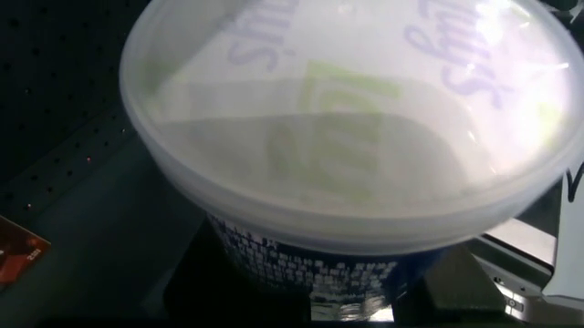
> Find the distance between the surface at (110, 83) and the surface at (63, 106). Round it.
0.05 m.
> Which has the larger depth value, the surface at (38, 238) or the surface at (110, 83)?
The surface at (110, 83).
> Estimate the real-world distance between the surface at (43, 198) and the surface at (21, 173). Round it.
0.04 m.
